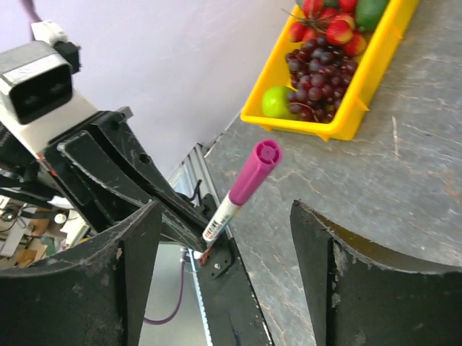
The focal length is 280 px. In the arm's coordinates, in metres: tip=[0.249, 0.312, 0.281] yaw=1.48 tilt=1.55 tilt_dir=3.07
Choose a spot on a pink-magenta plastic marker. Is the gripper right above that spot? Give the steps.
Pink-magenta plastic marker: at (265, 156)
Spot straight below the gripper: (225, 207)
Error right in the image ≈ 0.042 m
Error up in the image ≈ -0.002 m
Image right, in the arm's axes = (cos(yaw), sin(yaw)) = (cos(1.48), sin(1.48)) = (0.091, 0.996)
Image up, in the arm's axes = (-sin(yaw), cos(yaw)) = (-0.996, 0.091)
Move = error right · image right + error up · image up = 0.042 · (0.091, 0.996) + (-0.002) · (-0.996, 0.091) = (0.006, 0.042) m
New position = tip + move = (0.249, 0.312) + (0.006, 0.042) = (0.255, 0.354) m
Length of the move = √(0.006² + 0.042²) = 0.042 m
Lined up (within 0.02 m)? 0.042 ≥ 0.02, so no
